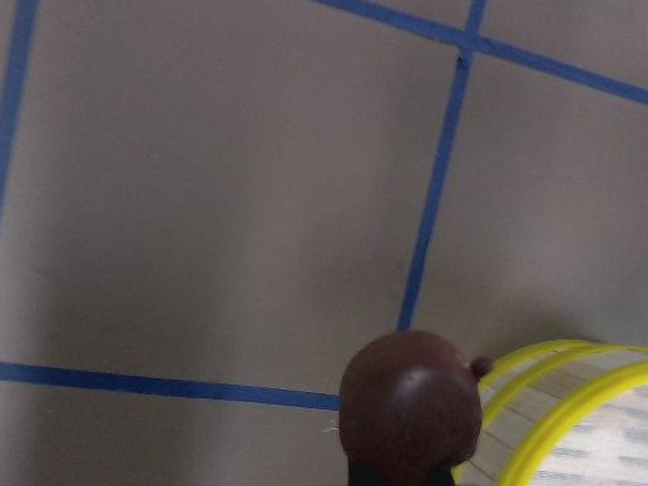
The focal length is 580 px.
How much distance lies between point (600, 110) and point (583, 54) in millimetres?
40

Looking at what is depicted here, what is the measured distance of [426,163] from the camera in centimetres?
36.3

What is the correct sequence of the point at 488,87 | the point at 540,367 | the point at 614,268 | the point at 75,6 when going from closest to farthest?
the point at 75,6, the point at 540,367, the point at 488,87, the point at 614,268

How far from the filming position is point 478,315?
38.2 cm

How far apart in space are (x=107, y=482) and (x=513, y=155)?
0.32 m

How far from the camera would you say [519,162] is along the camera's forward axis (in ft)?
1.24

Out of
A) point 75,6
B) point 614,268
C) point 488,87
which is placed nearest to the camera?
point 75,6

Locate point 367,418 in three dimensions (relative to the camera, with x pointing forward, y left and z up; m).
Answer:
(0.137, -0.010, -0.042)

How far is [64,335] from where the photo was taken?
0.32 metres

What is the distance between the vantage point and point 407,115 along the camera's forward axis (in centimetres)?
35.7

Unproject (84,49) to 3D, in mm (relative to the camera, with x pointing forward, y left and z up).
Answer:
(310, 125, 101)

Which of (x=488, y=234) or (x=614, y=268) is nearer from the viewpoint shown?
(x=488, y=234)

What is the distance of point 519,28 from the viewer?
1.213 ft

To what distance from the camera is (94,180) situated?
318 millimetres

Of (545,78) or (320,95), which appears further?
(545,78)

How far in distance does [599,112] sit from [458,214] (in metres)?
0.13

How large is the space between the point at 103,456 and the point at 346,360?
0.15m

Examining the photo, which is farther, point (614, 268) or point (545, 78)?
point (614, 268)

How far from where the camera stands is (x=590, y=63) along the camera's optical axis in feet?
1.26

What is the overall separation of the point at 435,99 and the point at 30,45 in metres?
0.23

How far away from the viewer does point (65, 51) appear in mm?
308

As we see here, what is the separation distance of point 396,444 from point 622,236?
338mm

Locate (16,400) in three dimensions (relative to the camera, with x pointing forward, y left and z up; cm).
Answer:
(31.9, 16.6, -8.5)
